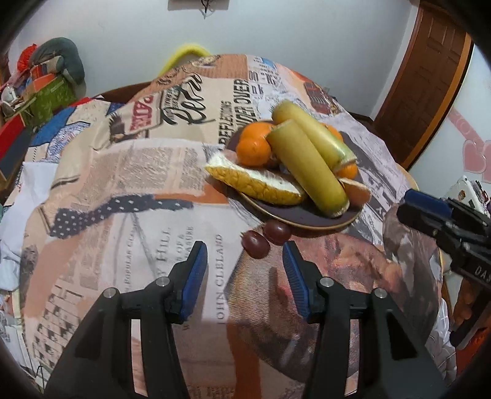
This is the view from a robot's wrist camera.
1. How broad is the orange seen at (x=253, y=151) in cm? Just the number.
3.3
2. Sanity check: how long is the small dark fruit seen at (x=256, y=245) really in cm? Just the number.
2.7
3. which is deeper the small dark fruit seen at (x=256, y=245) or the round dark plate
round dark plate
4. Would you mind estimating how wide the small dark fruit seen at (x=256, y=245) is in cm? Just the number.
1.9
5. Distance from the small dark fruit seen at (x=256, y=245) to the orange seen at (x=253, y=151) in cm? Just the number.
8.5
6. How far does the newspaper-print cloth seen at (x=128, y=205) lie from the point of view of this shot in cm? Just the number.
15.9
